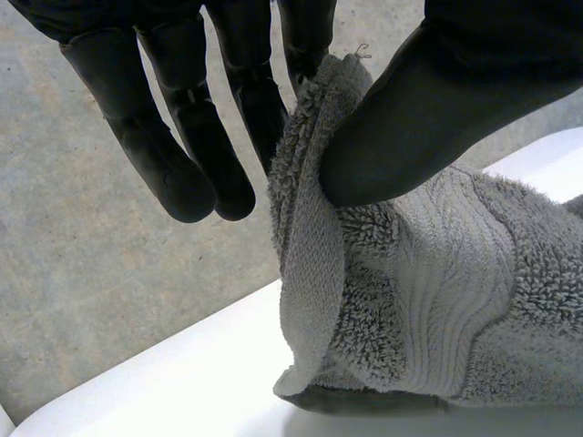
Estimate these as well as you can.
**quick q: the spot at column 270, row 337 farther from cam than the spot at column 1, row 342?**
Nope

**How far is the spot at column 114, row 173 from me, looking through this camera?**
57.8 centimetres

**If I'm looking through this camera, how far away is the spot at column 78, row 384?**
57.8 centimetres

**please estimate depth for the spot at column 76, row 295**
57.1 centimetres

**the spot at column 153, row 317 further than 100 centimetres from cam**
Nope

**How far does the spot at column 533, row 175 lie from the point of view of this shot?**
61.5 centimetres

